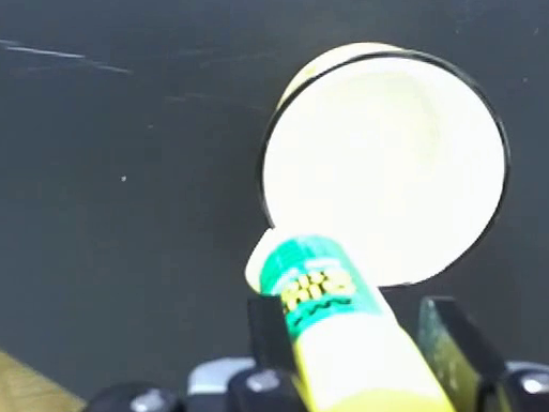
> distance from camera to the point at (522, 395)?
about 12.5 centimetres
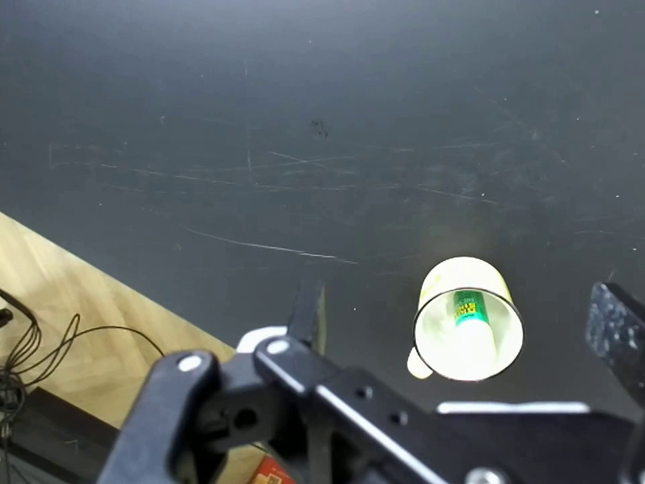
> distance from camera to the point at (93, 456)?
about 174.1 centimetres
